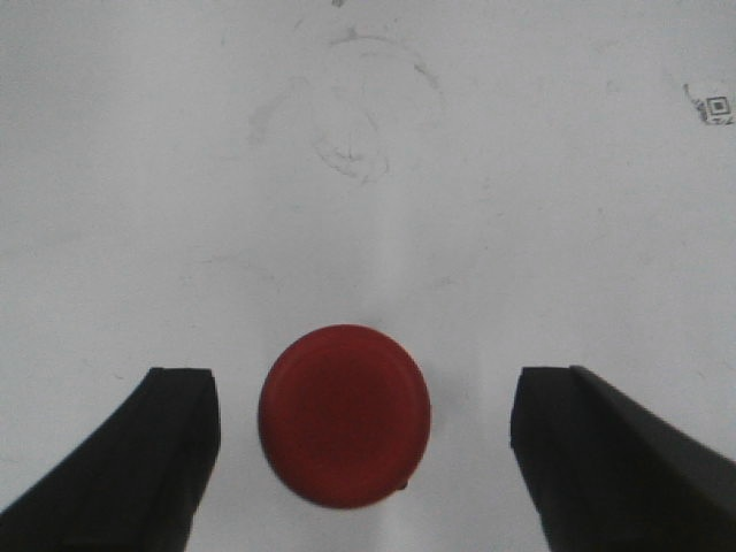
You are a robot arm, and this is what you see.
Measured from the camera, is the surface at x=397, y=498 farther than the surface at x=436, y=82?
no
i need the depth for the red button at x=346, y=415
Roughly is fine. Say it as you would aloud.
fifteen centimetres
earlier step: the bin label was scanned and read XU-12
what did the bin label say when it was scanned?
the bin label said XU-12.
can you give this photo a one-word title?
reach
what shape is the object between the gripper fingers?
it looks round, like a disc.
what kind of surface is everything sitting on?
a scuffed white surface
